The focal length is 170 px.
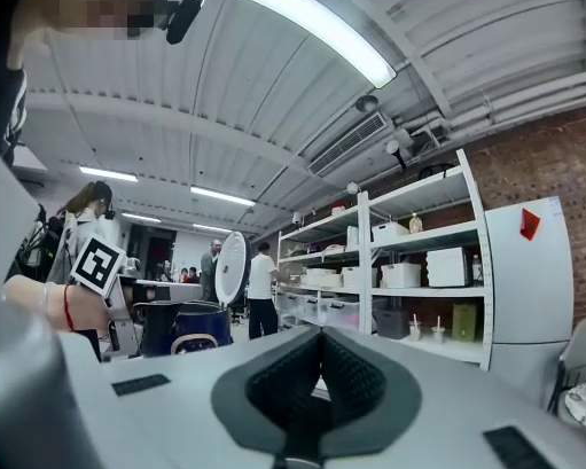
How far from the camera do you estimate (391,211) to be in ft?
5.448

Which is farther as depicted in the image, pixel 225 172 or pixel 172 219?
pixel 172 219

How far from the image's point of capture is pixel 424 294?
37.10 inches

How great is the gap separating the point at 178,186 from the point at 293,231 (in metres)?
2.811

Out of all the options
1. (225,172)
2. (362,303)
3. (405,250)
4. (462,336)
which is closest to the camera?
(462,336)

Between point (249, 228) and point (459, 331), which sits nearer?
point (459, 331)

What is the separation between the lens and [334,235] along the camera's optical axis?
278.4 cm

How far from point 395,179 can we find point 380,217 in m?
0.638

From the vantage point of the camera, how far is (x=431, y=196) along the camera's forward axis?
122.2 cm

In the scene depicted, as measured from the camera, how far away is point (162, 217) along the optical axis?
4987 mm

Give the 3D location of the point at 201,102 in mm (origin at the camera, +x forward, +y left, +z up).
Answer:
(1623, 1074, 1469)

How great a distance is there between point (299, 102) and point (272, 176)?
154.9cm

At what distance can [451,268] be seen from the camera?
82.6 cm

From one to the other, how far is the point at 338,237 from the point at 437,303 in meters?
1.703

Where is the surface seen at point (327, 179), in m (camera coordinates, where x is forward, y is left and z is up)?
(2.453, -0.491, 0.817)

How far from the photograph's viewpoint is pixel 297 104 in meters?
1.634

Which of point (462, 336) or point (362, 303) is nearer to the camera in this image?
point (462, 336)

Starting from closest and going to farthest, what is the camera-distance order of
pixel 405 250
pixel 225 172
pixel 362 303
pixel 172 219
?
pixel 362 303
pixel 405 250
pixel 225 172
pixel 172 219

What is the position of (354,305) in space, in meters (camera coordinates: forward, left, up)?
(1.417, -0.548, -0.648)

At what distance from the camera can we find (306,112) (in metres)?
1.728

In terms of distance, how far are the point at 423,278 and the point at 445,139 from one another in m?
1.499

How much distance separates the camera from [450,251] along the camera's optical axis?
2.800 feet

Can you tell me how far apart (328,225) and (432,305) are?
1563 mm
